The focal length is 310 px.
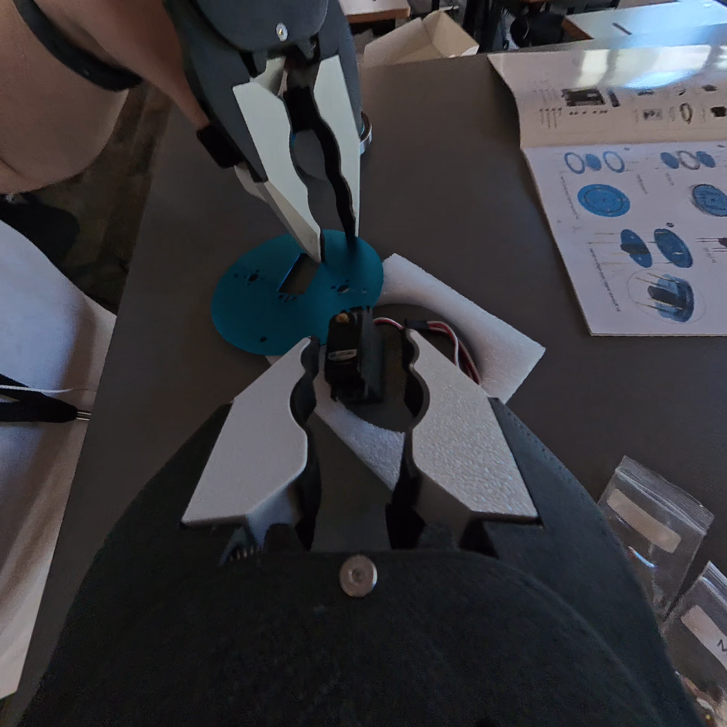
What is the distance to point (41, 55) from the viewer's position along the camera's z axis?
19.2 centimetres

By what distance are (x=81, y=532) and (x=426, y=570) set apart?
0.190 m

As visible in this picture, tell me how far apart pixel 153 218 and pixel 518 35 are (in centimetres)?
287.7

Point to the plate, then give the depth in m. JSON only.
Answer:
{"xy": [255, 314], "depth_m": 0.199}

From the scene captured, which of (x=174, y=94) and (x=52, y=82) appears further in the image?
(x=52, y=82)

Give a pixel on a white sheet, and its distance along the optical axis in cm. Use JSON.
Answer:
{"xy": [31, 334], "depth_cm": 20.4}

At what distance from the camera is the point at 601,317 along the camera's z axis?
0.653 feet

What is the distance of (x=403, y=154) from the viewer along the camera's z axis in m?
0.291

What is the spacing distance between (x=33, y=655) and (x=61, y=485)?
0.309 feet

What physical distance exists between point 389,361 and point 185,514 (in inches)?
5.54

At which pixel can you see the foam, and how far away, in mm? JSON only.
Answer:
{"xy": [452, 299], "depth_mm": 202}

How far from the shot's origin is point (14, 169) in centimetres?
25.3

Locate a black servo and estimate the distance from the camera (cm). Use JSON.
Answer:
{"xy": [346, 354], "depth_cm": 15.5}

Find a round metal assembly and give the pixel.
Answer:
[364,133]

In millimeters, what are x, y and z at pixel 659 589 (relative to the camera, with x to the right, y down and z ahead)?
(129, 98, 132)

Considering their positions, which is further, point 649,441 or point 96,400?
point 96,400

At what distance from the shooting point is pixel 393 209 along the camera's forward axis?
25.5 cm

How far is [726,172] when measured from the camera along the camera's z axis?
0.256 meters

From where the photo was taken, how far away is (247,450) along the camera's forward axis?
78mm

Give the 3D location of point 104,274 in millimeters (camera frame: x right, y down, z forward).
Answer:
(-1517, -522, 1786)

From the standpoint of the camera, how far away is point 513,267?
0.221m

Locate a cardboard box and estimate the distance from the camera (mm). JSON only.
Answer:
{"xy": [417, 43], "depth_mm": 1145}
